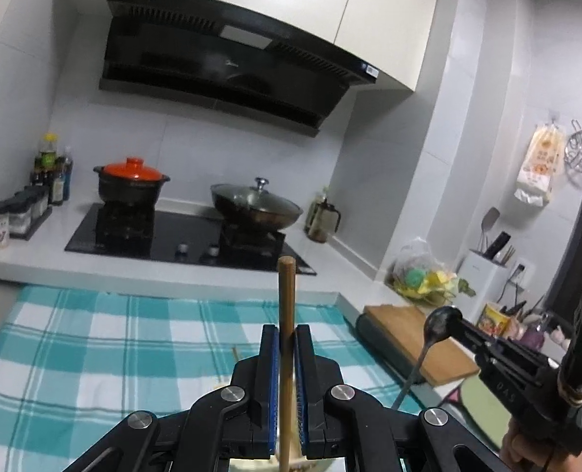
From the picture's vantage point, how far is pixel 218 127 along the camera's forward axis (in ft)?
3.654

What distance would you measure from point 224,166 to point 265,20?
0.623 m

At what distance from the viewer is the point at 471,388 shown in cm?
52.6

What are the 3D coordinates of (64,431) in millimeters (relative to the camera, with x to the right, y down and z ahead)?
(-318, 267, 263)

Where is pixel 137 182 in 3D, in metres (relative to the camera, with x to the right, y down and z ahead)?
(-0.426, -0.156, 0.756)

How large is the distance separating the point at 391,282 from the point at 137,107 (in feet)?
3.803

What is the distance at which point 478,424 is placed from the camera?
41.4 cm

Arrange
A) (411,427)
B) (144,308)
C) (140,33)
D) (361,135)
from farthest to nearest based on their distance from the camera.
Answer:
1. (361,135)
2. (140,33)
3. (144,308)
4. (411,427)

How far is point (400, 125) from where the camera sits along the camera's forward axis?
1036 mm

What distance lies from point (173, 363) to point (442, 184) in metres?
1.053

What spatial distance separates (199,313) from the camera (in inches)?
25.91

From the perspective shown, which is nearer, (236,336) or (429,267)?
(236,336)

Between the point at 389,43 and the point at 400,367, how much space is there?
1.014 metres

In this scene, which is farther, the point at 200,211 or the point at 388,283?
the point at 200,211

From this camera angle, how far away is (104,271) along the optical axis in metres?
0.590

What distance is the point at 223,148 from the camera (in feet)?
3.790

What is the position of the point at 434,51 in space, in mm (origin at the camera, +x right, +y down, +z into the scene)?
(539, -704, 884)

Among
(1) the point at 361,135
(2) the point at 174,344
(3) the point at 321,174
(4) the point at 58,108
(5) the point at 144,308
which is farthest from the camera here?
(3) the point at 321,174

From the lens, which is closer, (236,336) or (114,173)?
(236,336)

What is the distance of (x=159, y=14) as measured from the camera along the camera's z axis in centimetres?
62.9

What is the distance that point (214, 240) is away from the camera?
3.157 ft

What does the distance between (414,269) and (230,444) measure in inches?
39.33

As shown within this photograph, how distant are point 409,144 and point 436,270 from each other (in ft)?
1.478
